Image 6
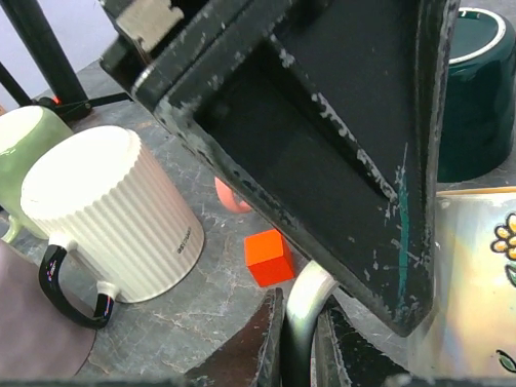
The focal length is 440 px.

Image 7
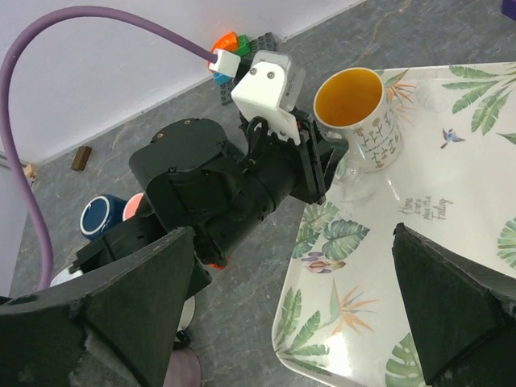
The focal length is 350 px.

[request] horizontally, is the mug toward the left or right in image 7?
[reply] right
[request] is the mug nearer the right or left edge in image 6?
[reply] left
